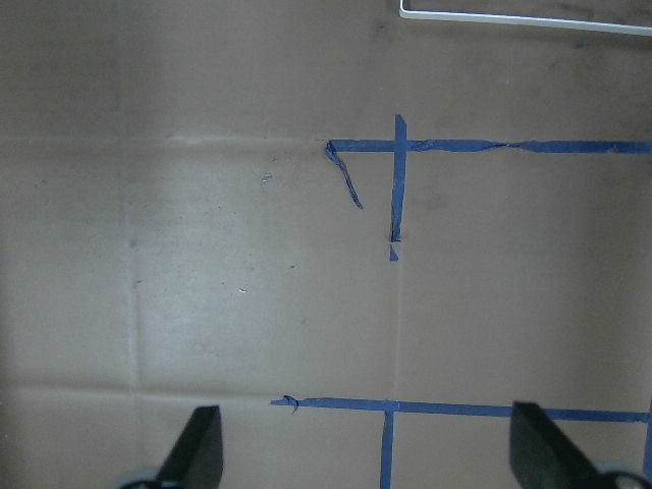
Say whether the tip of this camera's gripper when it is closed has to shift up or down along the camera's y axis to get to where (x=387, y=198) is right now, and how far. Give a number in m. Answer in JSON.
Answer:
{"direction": "up", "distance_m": 0.099}

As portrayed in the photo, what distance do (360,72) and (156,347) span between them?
32.0 cm

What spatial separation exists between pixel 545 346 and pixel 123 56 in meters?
0.46

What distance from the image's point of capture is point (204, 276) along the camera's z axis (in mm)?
443

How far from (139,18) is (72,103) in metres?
0.10

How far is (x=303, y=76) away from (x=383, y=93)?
0.07 metres

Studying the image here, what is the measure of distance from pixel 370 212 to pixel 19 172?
0.33 m

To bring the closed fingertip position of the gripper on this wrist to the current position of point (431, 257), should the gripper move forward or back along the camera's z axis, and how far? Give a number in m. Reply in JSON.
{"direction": "forward", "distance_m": 0.266}

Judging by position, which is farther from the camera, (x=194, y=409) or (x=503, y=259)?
(x=194, y=409)

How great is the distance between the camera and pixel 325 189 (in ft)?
1.39

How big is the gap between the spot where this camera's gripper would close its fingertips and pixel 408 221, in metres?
0.28

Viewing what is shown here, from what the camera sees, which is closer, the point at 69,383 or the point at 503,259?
the point at 503,259

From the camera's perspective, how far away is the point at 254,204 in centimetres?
43.1

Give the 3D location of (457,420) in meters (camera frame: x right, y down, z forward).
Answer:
(0.119, 0.169, 0.445)

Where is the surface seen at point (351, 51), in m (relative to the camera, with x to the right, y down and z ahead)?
(0.018, -0.164, 0.406)

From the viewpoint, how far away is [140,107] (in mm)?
425

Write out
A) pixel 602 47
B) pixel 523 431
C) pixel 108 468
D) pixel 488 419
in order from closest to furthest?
pixel 523 431 → pixel 602 47 → pixel 488 419 → pixel 108 468

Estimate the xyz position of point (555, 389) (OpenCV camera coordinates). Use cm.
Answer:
(20.7, 13.7, 43.4)

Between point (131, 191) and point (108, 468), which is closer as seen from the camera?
point (131, 191)

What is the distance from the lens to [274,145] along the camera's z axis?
16.62 inches

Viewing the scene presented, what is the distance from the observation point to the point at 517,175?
410 millimetres

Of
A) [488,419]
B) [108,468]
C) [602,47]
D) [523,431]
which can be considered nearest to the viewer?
[523,431]

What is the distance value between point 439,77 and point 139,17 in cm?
26.9

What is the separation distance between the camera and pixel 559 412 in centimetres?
43.6

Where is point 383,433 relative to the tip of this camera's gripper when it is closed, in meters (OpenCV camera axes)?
(0.039, 0.124, 0.292)

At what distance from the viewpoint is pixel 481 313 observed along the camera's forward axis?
0.43m

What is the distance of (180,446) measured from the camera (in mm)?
120
